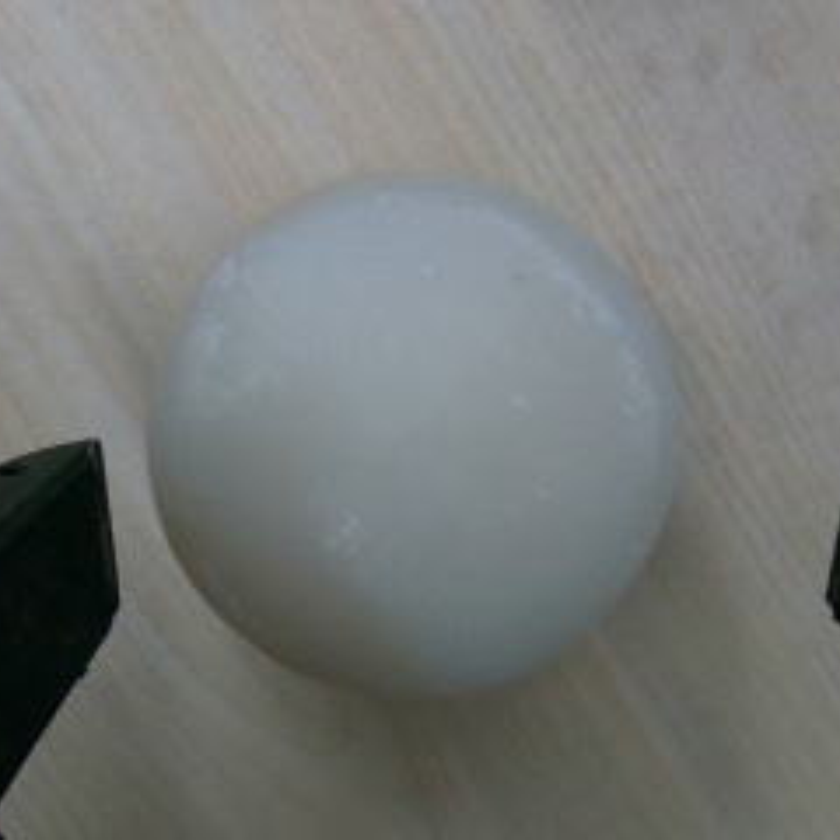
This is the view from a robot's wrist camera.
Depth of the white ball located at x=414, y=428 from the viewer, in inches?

3.3

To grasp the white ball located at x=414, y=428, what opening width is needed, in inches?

2.4

